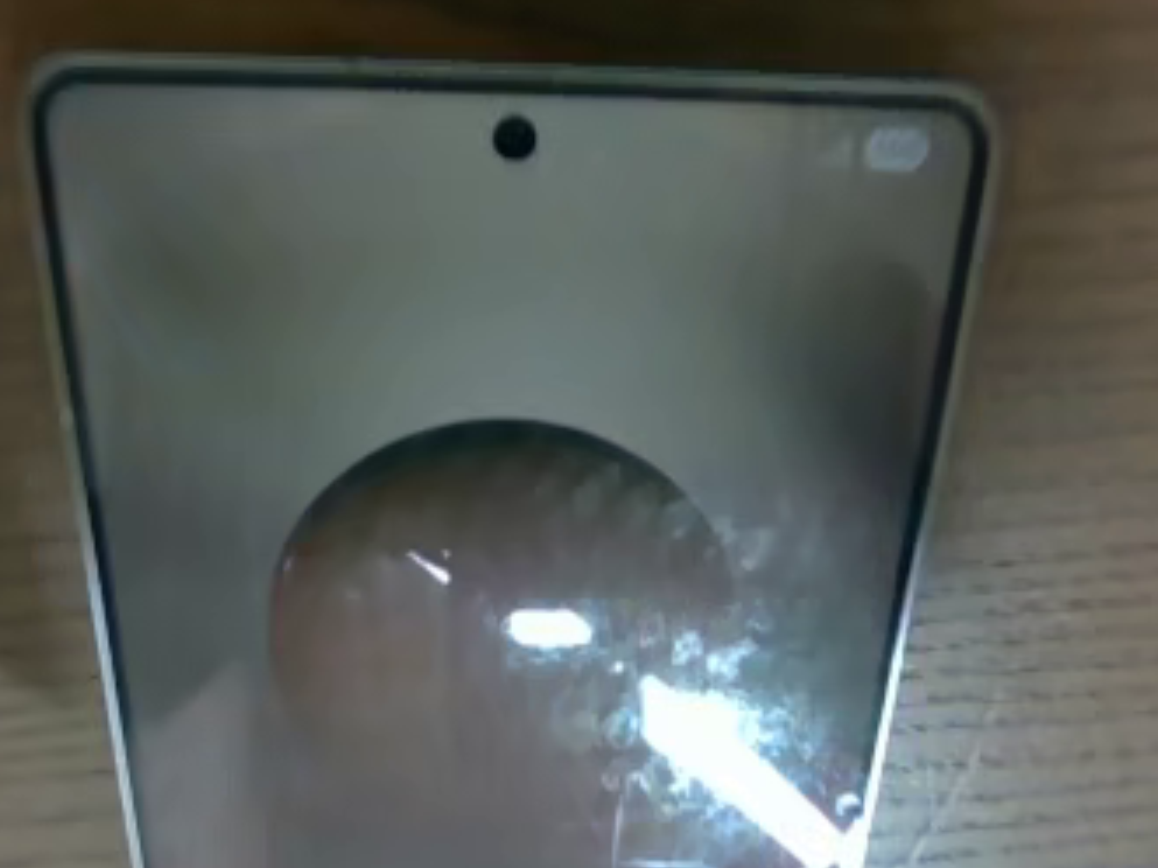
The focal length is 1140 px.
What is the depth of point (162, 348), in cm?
9.5
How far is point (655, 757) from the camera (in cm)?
11.4
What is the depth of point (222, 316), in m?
0.094
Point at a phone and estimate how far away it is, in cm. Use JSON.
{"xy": [509, 323], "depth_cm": 9.5}
